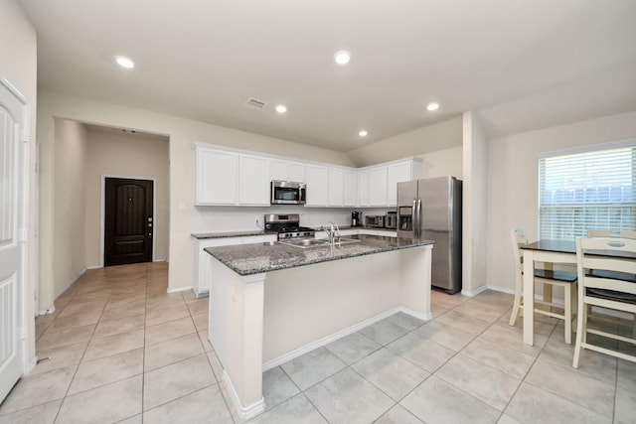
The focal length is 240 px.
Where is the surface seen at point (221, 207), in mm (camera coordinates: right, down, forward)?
(-1675, -86, 4191)

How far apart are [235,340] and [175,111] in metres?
3.45

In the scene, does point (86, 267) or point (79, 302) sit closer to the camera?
point (79, 302)

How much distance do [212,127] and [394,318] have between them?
402 cm

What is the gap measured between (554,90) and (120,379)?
5.16 metres

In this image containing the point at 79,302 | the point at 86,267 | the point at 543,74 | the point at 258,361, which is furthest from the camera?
the point at 86,267

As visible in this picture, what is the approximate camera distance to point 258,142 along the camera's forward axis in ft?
15.3

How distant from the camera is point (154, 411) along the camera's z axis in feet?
4.95

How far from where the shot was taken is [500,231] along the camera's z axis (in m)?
3.89

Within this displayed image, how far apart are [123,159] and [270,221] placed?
3.75 m

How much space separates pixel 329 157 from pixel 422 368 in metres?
4.61

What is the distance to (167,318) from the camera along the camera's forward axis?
2846 mm

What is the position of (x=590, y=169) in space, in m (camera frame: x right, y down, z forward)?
(3.59, -0.56, 3.19)

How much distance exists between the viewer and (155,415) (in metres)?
1.48

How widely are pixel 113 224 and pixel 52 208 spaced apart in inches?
98.8

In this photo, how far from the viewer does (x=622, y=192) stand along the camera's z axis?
2982 millimetres

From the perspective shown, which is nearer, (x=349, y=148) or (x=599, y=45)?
(x=599, y=45)

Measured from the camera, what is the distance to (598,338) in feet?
7.91

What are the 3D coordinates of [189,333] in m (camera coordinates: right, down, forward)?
(-1.33, 1.25, 2.50)

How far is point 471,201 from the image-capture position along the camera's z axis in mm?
3625

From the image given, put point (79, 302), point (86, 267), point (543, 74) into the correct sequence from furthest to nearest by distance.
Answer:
point (86, 267) → point (79, 302) → point (543, 74)

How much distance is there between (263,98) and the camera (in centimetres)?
320

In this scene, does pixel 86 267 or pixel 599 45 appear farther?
pixel 86 267
